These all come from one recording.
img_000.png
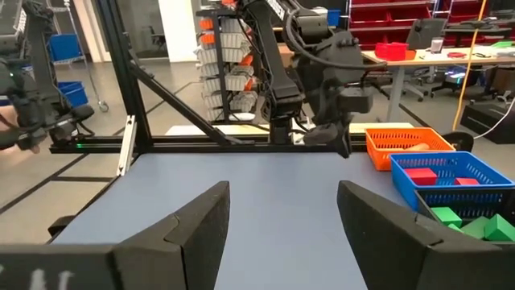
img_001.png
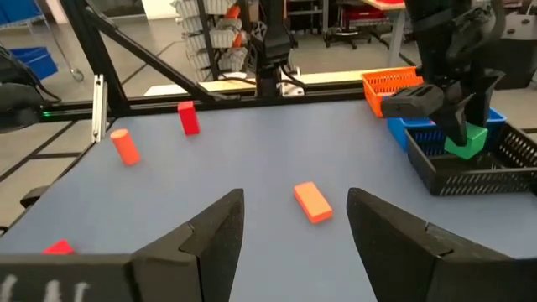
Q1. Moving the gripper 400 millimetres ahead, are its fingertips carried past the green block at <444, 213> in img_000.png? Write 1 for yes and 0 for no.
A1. 1

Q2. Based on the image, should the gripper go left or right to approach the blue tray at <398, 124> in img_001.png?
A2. right

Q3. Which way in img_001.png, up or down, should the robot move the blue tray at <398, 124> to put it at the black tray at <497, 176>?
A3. down

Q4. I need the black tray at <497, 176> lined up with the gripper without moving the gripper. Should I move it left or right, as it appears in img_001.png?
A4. left

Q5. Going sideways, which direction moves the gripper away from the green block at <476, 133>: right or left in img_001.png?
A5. left

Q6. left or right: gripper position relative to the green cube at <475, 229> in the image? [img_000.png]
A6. left

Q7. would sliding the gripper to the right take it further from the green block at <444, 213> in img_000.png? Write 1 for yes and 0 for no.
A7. 0

